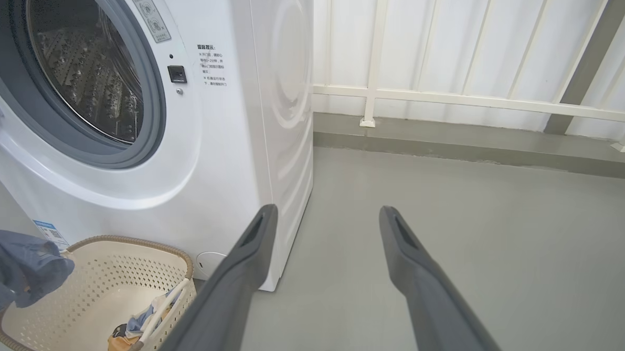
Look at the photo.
Is point (154, 224) or point (437, 195) the nearer one?
1. point (437, 195)
2. point (154, 224)
2.
Please determine whether point (430, 202) is closer to the camera than point (120, 314).
1. No
2. Yes
1.
Depth check: is point (603, 216) in front of point (123, 219) from the camera's point of view?
1. Yes
2. No
2.
